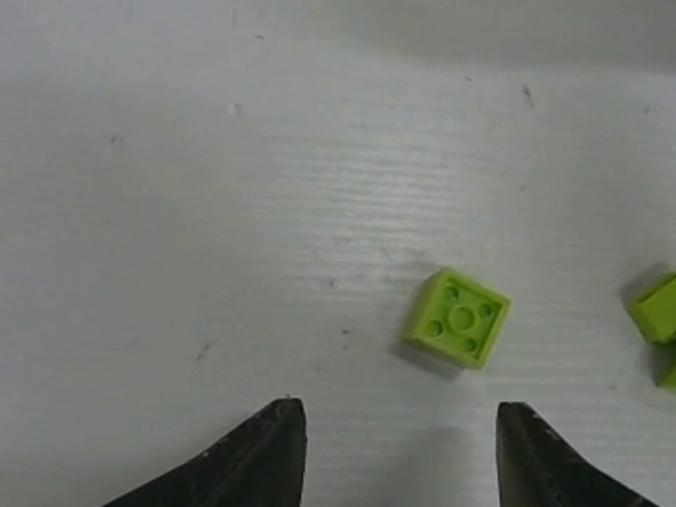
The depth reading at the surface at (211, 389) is 16.0 cm.
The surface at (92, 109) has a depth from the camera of 16.5 cm.
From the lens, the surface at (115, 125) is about 16.6 cm away.
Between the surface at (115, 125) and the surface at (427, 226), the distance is 6.7 cm.
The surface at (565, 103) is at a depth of 17.9 cm.
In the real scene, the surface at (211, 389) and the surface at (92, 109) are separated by 6.1 cm, point to point.
